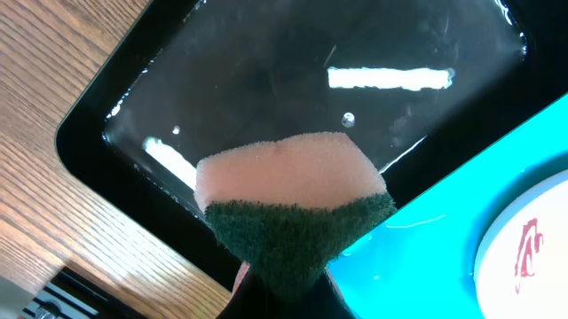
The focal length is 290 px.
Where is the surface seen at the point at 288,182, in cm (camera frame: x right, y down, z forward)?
(0.1, 0.6, 7.2)

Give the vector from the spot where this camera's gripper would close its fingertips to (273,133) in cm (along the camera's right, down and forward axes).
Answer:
(-0.7, -5.3, 11.4)

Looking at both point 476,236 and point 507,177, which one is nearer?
point 507,177

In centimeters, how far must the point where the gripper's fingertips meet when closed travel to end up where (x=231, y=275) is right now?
15.3

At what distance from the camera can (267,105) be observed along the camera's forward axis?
0.659 ft

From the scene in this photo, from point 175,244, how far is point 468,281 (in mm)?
253

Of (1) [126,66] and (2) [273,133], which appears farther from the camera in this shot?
(2) [273,133]

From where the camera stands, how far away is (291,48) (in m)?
0.19

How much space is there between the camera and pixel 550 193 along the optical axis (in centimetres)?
21.2

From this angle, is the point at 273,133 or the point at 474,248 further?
the point at 474,248

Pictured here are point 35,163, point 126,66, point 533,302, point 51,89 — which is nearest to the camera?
point 126,66

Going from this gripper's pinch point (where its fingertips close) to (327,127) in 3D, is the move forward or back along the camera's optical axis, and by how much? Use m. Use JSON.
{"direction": "forward", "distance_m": 0.110}

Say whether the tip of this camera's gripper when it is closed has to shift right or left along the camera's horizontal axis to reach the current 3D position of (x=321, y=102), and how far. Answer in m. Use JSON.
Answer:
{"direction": "right", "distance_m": 0.026}

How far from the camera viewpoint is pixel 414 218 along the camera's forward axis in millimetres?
233

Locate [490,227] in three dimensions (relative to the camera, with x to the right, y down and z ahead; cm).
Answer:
(16.8, 5.5, 23.3)

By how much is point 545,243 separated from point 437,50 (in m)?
0.18

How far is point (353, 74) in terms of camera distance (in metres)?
0.19

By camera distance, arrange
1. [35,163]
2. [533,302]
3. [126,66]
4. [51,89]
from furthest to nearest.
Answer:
[533,302], [35,163], [51,89], [126,66]

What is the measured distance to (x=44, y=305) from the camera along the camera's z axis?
25.9 centimetres

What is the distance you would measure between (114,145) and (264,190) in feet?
0.62

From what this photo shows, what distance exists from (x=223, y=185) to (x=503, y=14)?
0.20 metres

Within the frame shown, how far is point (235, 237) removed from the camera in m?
0.07

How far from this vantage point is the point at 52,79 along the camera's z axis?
0.663 feet

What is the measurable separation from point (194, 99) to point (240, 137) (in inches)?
1.61

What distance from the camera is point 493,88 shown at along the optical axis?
19.0cm

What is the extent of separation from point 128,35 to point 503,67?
8.97 inches

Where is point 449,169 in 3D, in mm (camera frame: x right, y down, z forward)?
(101, 6, 177)
